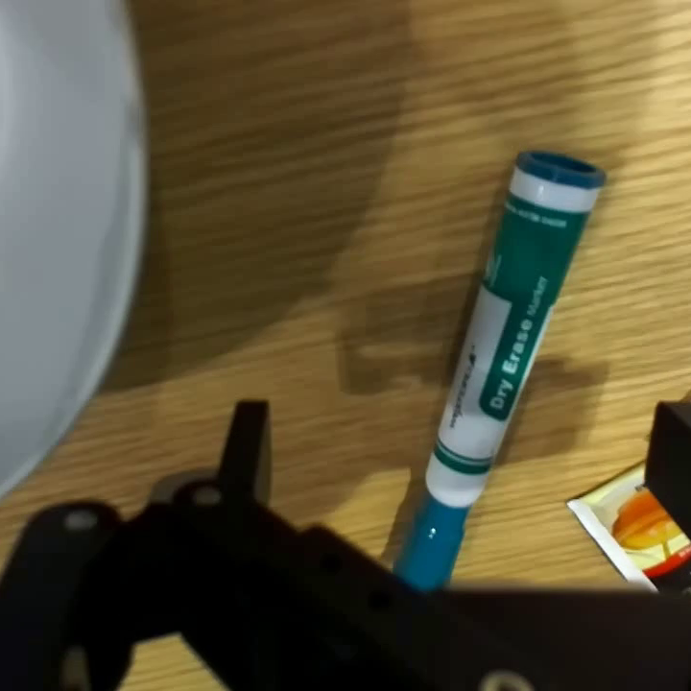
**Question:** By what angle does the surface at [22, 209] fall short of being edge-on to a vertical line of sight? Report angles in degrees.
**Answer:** 43

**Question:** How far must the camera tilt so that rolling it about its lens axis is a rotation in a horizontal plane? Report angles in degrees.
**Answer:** 30

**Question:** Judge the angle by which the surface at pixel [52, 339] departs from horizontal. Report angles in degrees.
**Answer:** 66

